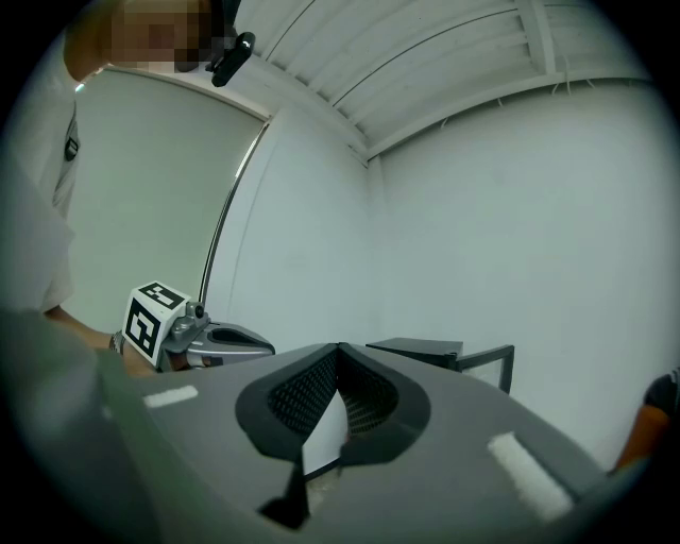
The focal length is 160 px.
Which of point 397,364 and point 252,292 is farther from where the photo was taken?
point 252,292

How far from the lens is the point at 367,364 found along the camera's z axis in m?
0.078

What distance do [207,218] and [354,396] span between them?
0.912 meters

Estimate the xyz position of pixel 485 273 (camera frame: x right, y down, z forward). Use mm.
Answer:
(798, 27, 712)

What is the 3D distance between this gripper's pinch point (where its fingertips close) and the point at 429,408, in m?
0.075

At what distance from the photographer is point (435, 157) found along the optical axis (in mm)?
1037

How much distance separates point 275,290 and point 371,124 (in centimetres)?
173.9

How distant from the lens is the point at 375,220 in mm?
1323

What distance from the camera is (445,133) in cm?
97.4

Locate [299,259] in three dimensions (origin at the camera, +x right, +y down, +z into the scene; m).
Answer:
(-0.221, -0.047, 0.842)

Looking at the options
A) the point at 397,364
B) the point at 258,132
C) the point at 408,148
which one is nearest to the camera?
the point at 397,364

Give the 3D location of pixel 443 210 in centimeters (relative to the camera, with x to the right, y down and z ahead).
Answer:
(70.1, -39.3, 95.0)

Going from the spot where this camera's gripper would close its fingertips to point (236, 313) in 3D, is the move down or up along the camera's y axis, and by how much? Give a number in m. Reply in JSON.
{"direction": "down", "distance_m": 0.135}

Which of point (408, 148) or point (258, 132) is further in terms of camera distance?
point (408, 148)

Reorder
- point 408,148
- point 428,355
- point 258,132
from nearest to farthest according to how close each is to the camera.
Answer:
1. point 428,355
2. point 258,132
3. point 408,148

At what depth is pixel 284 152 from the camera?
2.822 feet

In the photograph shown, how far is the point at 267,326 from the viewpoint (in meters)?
0.667

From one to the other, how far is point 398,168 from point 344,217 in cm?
76.3

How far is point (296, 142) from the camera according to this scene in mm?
939

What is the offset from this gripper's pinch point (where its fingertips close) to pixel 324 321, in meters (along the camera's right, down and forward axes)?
(-0.084, 0.248, 0.782)

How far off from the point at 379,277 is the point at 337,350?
112.4cm

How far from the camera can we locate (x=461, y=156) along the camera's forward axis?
0.873 meters

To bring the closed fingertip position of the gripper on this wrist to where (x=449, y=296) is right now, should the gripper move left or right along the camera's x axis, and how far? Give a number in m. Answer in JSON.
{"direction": "right", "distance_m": 0.653}

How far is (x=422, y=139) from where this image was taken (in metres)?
1.142

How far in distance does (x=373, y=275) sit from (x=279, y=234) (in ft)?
2.481

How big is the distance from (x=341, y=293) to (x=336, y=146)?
4.194ft

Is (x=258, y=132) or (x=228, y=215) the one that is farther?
(x=258, y=132)
